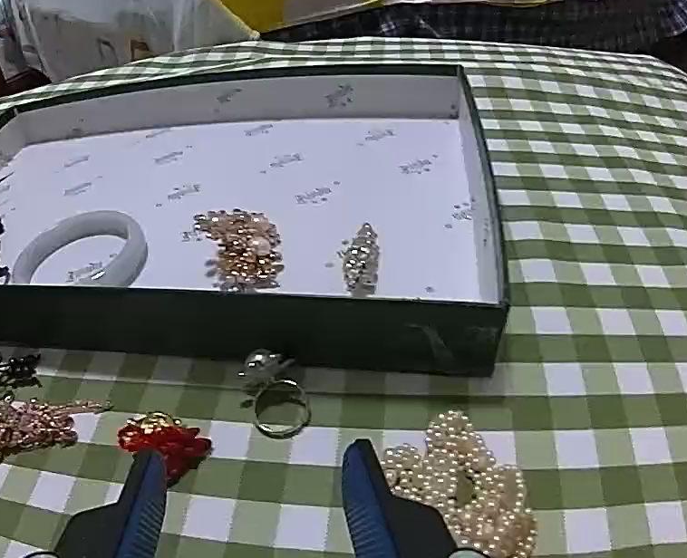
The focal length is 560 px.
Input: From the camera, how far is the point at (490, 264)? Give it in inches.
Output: roughly 7.9 in
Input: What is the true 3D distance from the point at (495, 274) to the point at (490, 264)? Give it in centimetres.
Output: roughly 1.1 cm
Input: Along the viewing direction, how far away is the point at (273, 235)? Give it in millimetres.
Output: roughly 247 mm
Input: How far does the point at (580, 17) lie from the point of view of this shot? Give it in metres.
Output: roughly 0.869 m
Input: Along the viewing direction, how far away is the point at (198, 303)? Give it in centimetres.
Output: roughly 17.8 cm
